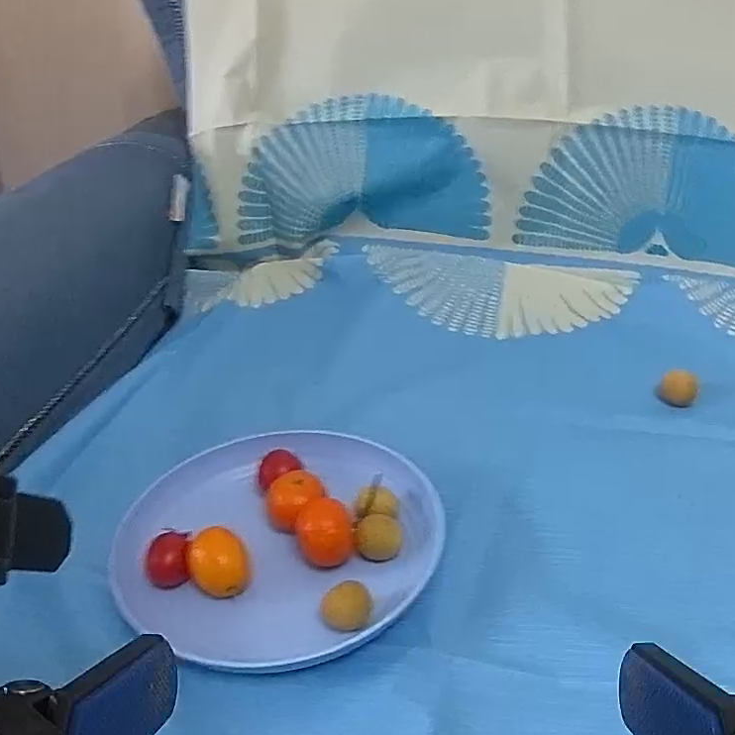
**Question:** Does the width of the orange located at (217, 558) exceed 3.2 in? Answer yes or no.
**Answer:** no

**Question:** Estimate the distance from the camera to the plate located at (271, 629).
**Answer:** 15.2 in

